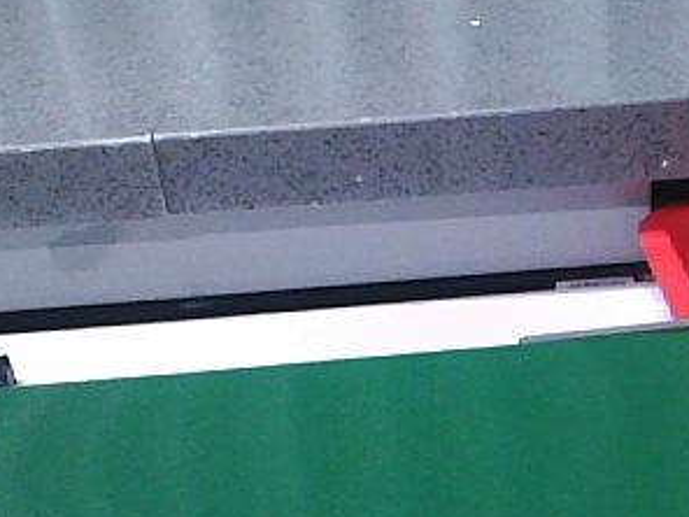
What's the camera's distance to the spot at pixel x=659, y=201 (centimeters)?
53 cm
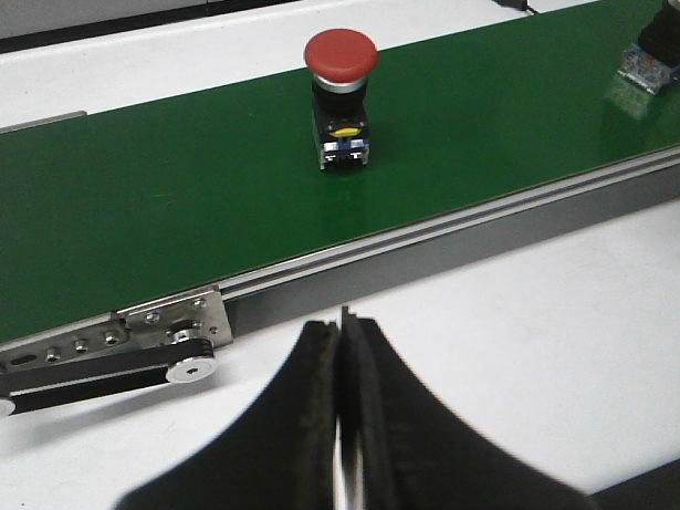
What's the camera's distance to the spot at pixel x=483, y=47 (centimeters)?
39 cm
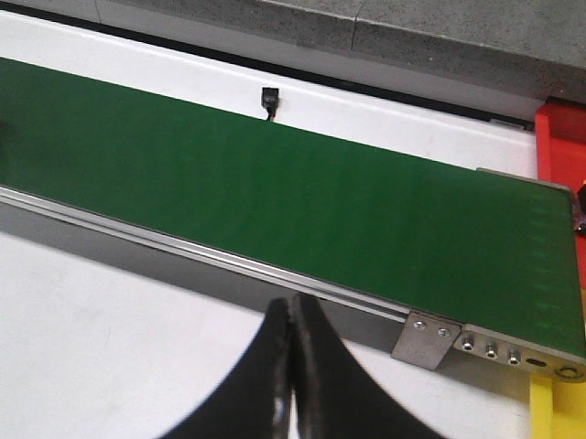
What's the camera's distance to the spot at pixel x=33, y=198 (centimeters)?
35 cm
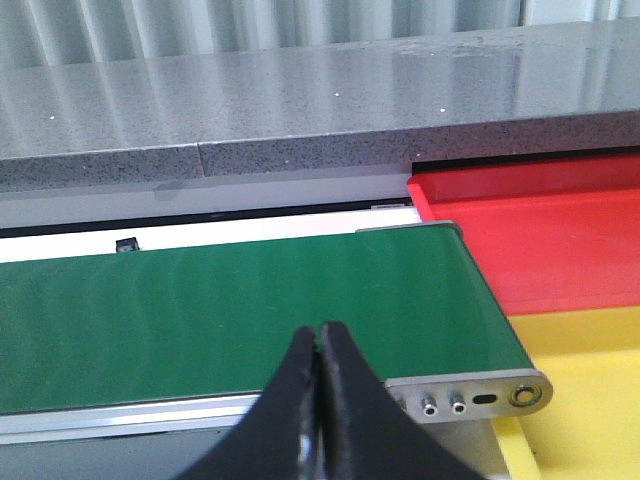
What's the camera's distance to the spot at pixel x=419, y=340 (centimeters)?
27 cm
